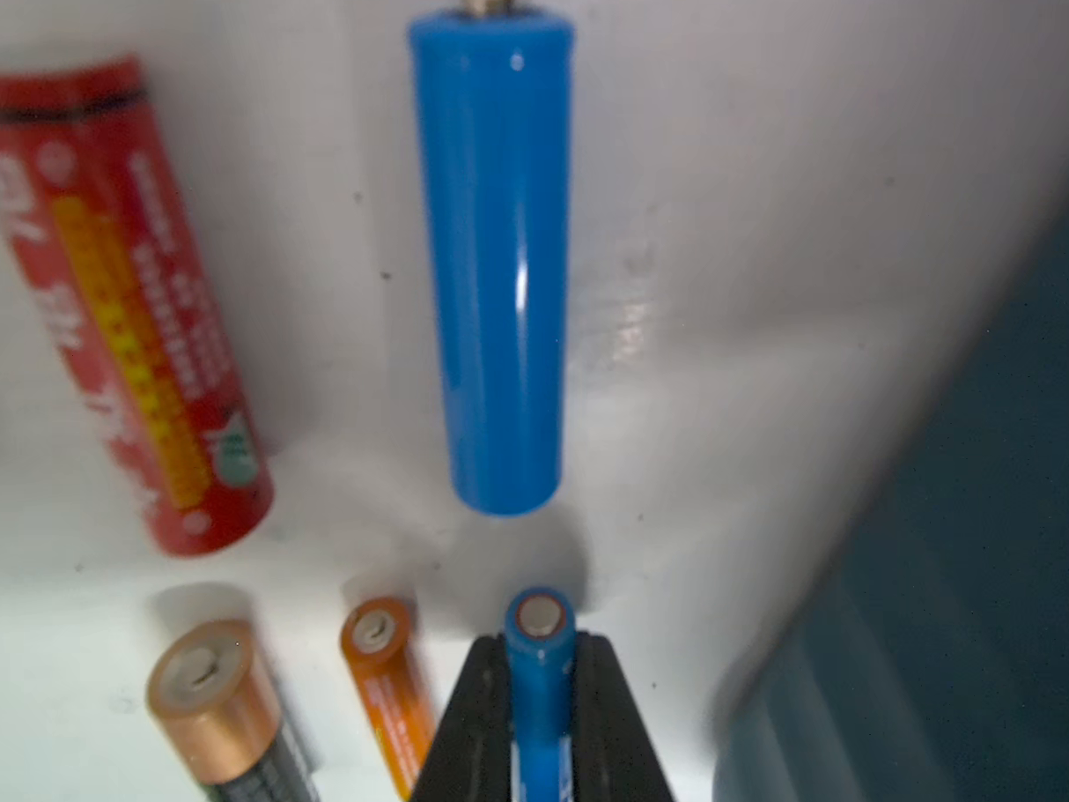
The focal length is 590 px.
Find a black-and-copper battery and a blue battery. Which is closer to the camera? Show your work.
Black-and-copper battery: at (216, 708), depth ≈ 8.1 cm
Blue battery: at (515, 278), depth ≈ 5.4 cm
Compare the depths: 5.4 < 8.1
Answer: blue battery
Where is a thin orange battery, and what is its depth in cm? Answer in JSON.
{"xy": [379, 624], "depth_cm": 8.8}
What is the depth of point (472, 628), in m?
0.099
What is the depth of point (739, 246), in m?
0.070
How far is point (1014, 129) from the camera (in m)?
0.067
